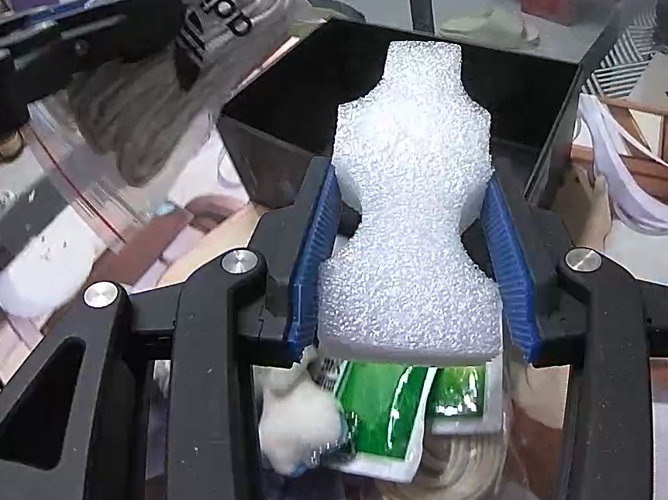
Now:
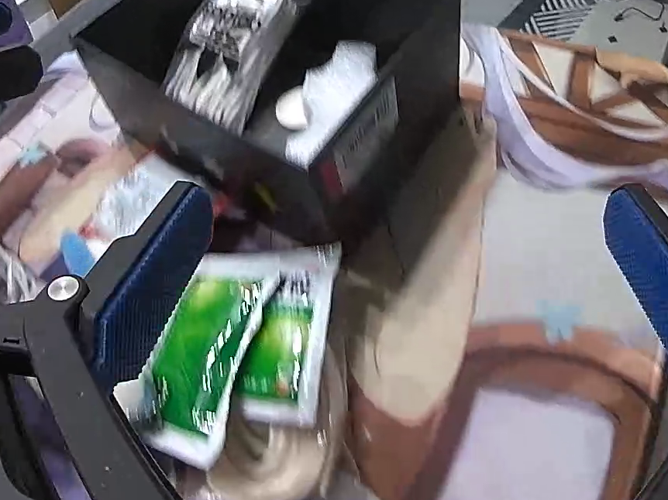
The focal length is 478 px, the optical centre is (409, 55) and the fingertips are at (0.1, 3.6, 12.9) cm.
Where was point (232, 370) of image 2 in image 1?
[422, 398]
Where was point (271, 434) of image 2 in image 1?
[452, 449]
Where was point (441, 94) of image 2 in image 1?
[564, 156]
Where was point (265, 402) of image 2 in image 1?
[453, 420]
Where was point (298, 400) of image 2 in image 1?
[483, 413]
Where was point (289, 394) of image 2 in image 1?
[474, 410]
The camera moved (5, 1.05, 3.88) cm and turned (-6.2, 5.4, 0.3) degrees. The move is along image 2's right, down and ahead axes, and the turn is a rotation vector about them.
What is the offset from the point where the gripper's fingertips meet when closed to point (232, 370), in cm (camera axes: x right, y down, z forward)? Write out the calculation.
Same point in image 1: (422, 398)
Lens distortion: too large to triangulate
Estimated depth ≈ 12.5 cm
Right of the camera ≈ -5.9 cm
Down from the camera ≈ 10.5 cm
Offset = (right, down, depth) − fingertips = (-5.9, 10.5, 12.5) − (0.1, 3.6, 12.9) = (-6.0, 6.9, -0.4) cm
Between the fingers? no
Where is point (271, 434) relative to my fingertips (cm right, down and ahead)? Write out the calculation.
Same point in image 1: (452, 449)
Lens distortion: too large to triangulate
Estimated depth ≈ 11.7 cm
Right of the camera ≈ -4.7 cm
Down from the camera ≈ 12.8 cm
Offset = (right, down, depth) − fingertips = (-4.7, 12.8, 11.7) − (0.1, 3.6, 12.9) = (-4.8, 9.2, -1.2) cm
Between the fingers? no
